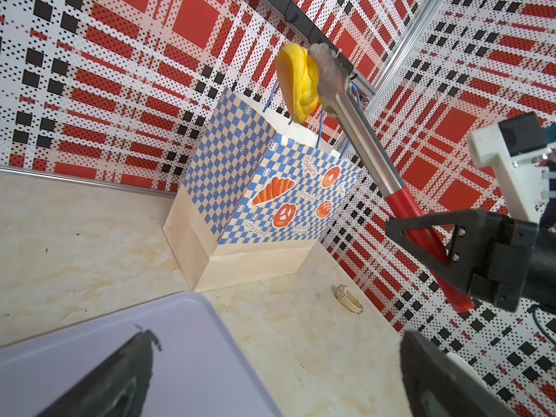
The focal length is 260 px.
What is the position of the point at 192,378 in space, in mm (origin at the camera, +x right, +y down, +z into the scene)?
(-103, 190, 316)

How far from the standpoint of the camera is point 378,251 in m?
0.780

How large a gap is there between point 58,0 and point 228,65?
11.10 inches

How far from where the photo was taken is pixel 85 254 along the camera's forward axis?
37.3cm

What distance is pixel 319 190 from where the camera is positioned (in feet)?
1.535

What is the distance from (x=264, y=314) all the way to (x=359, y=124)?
1.118 ft

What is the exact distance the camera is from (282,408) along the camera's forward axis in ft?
1.147

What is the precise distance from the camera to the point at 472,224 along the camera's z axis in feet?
0.700

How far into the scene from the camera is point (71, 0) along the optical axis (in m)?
0.375

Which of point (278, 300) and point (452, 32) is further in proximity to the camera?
point (452, 32)

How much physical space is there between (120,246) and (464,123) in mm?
812

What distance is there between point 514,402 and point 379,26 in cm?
88.3

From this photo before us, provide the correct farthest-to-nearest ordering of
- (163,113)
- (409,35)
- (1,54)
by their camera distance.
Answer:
(409,35)
(163,113)
(1,54)

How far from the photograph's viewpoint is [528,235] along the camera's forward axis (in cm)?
18.6

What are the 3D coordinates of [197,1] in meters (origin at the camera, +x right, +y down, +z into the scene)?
(-0.146, -0.349, 0.453)

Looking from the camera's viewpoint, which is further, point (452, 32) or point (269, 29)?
point (452, 32)

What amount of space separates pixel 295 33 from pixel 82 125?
0.479 metres

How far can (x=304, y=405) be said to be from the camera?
14.52 inches

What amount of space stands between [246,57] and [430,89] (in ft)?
1.709

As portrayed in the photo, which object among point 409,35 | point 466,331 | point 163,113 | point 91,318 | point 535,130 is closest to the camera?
point 535,130

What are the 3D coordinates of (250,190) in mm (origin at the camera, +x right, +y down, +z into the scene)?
(-37, -24, 349)

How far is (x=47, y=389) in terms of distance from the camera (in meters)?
0.242

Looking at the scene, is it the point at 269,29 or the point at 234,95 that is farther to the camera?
the point at 269,29
